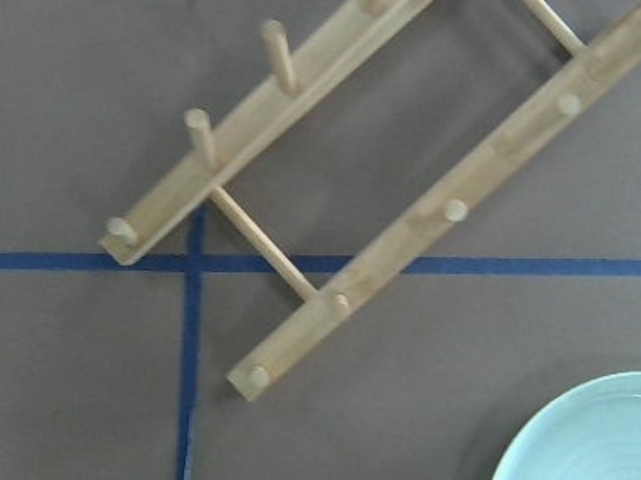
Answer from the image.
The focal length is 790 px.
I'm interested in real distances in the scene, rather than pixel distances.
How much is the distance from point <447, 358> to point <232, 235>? about 13.9 cm
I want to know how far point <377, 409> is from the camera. about 44.0 cm
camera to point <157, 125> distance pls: about 44.9 cm
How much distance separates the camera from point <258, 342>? about 43.8 cm
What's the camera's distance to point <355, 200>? about 45.3 cm
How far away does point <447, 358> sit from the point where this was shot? about 44.7 cm
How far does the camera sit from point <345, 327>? about 44.3 cm
